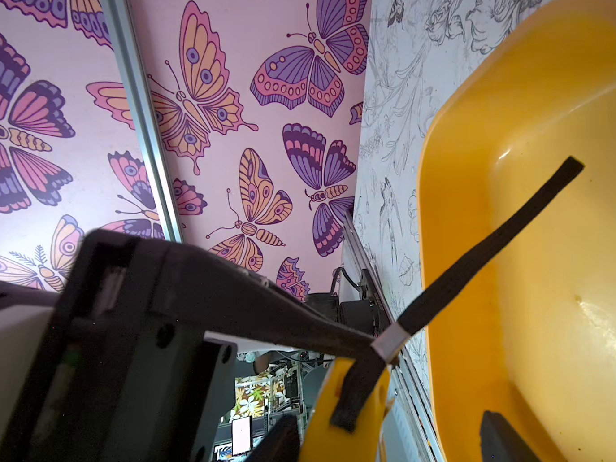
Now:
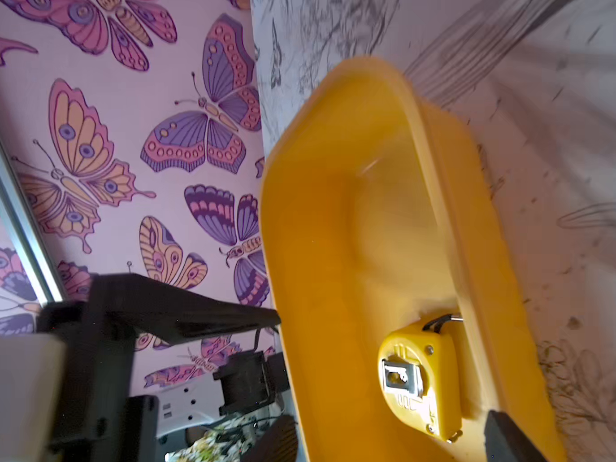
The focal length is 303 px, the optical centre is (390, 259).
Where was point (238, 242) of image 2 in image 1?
[323, 187]
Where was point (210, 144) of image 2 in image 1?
[312, 83]
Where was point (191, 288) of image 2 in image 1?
[275, 224]
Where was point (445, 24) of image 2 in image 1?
out of view
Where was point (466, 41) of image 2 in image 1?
out of view
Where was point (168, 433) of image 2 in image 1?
[255, 351]
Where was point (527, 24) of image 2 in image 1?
out of view
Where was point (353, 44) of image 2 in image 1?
out of view
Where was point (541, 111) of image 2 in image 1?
out of view
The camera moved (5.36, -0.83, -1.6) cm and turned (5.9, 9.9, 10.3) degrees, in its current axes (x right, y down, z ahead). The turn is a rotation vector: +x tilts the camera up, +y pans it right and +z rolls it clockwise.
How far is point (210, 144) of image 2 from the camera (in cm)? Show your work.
Same point in image 1: (312, 83)
Lens distortion: small, but non-square pixels can throw off triangulation
Depth ≈ 61.4 cm
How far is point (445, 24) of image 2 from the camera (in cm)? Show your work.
Same point in image 1: out of view, so can't triangulate
Depth ≈ 16.8 cm
